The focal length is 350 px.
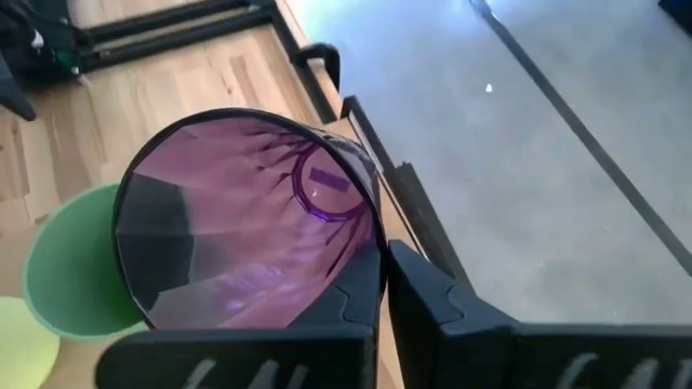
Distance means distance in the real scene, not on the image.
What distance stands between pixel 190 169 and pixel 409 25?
1.979m

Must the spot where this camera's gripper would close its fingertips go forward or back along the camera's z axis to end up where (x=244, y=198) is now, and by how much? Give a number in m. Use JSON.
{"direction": "forward", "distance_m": 0.038}

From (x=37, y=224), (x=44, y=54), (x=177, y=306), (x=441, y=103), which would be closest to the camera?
(x=177, y=306)

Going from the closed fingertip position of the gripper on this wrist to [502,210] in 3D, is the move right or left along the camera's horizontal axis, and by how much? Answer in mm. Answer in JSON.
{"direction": "right", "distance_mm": 599}

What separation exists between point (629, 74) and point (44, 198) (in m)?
2.393

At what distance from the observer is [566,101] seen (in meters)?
1.707

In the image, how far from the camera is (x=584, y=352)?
0.114 ft

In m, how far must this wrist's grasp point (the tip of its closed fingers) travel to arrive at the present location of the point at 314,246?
0.048

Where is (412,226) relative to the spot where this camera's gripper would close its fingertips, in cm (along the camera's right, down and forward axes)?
(4.3, 0.9, 20.9)

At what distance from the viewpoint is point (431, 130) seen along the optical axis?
1577 mm

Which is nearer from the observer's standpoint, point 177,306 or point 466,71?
point 177,306

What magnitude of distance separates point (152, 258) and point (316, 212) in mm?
66

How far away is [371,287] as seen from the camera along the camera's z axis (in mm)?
72

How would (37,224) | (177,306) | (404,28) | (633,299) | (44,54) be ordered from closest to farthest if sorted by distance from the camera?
(177,306) → (37,224) → (44,54) → (633,299) → (404,28)

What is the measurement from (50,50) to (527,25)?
2108mm

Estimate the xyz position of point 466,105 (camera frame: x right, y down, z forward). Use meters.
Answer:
(0.534, -0.430, 1.652)

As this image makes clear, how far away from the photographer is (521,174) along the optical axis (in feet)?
4.955

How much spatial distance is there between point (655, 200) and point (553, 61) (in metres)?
0.835

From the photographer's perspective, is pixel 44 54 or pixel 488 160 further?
pixel 488 160

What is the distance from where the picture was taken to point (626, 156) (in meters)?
1.593

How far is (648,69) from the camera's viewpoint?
6.026 ft

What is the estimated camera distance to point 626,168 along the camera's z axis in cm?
156.4

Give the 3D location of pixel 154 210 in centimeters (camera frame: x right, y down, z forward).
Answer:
(-7.7, 0.5, 13.3)

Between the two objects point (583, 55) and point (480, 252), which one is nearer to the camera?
point (480, 252)

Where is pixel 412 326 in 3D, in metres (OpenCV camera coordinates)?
(0.012, 0.028, 0.074)

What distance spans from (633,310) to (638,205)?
0.472 m

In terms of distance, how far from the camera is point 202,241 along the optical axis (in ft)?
0.472
